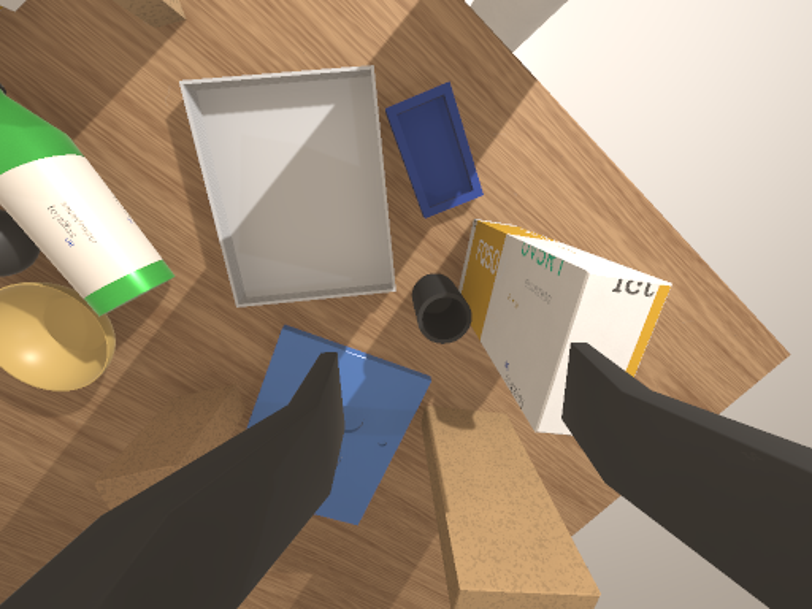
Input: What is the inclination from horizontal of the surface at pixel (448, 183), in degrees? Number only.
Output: 0
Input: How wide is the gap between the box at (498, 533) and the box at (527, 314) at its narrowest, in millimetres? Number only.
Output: 110
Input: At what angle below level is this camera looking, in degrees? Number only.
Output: 70
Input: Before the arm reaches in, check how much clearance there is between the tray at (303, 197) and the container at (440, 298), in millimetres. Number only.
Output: 16
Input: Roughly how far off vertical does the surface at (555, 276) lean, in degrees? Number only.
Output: 0
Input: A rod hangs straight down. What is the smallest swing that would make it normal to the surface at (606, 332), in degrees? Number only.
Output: 0
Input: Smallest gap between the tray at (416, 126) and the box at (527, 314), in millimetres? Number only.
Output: 17
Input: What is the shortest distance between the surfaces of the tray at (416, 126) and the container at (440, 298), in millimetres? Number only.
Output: 48
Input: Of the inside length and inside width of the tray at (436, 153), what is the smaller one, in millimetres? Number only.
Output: 36
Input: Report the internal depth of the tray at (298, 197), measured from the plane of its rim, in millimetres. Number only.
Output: 18
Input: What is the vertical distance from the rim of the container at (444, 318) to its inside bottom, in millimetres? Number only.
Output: 54
